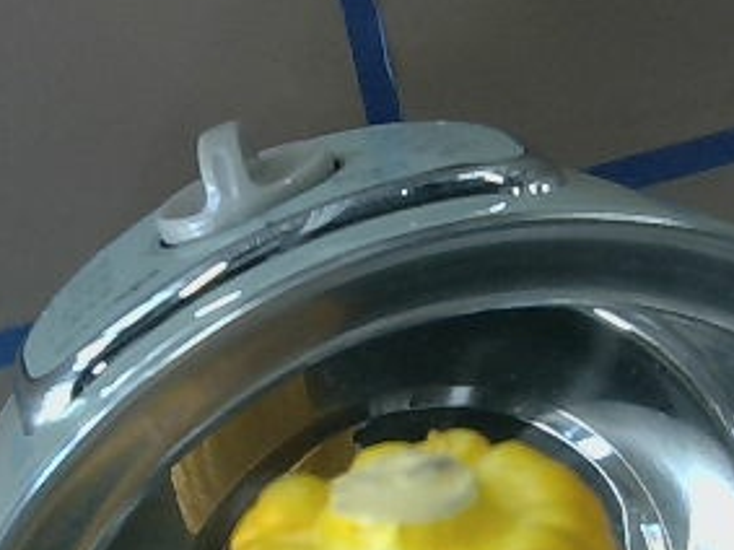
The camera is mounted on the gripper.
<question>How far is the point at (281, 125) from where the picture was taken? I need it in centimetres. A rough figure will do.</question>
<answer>approximately 33 centimetres</answer>
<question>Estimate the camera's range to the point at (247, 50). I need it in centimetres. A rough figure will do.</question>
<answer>approximately 33 centimetres</answer>
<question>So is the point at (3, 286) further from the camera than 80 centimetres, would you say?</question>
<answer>nope</answer>
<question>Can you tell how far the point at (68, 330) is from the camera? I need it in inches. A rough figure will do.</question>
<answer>approximately 9 inches</answer>
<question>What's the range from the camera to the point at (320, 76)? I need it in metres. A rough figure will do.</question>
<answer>approximately 0.33 metres</answer>
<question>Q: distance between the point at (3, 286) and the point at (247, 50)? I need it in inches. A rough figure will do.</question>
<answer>approximately 4 inches</answer>
